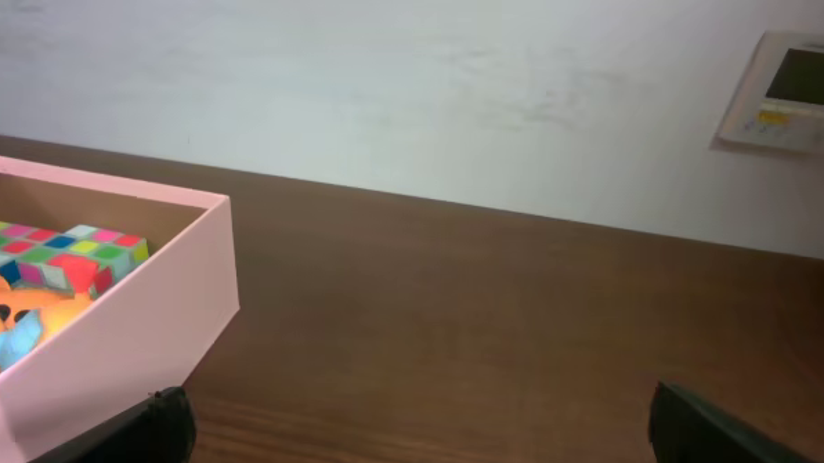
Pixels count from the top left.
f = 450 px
- What is the lateral distance, with direction, from the gripper tips to the plush toy near (18, 317)? Report lengths in mm. Just the number. Use signs: + is right.
= -215
- Estimate how far from the lens the plush toy near (18, 317) is. Report lengths in mm. Just the number.
= 244
- Are my fingertips within 850 mm of the colourful puzzle cube?
= Yes
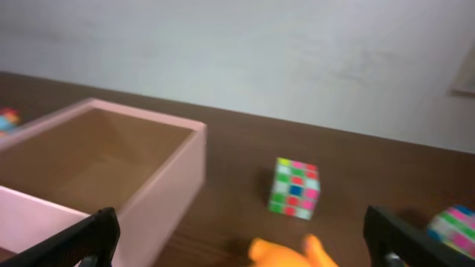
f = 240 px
- What is the lateral distance, with direction, from the gripper tips to the yellow toy? Report lengths in mm. Just the number. Use signs: + is right.
= +31
- Estimate how far from the lens the cube near (295, 188) is. Report lengths in mm. Just the number.
= 313
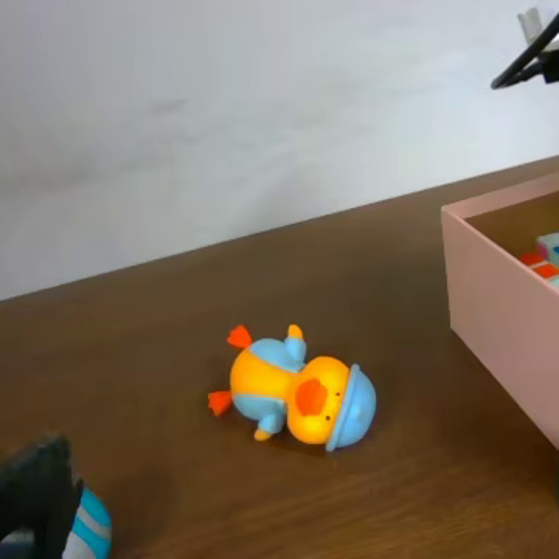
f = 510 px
- What is the lateral distance, with direction, from the gripper tips to the yellow toy? Report lengths in mm. Just the number. Use signs: + is right.
= -4
- Estimate how far from the lens the yellow toy is. Report lengths in mm. Just the number.
= 291
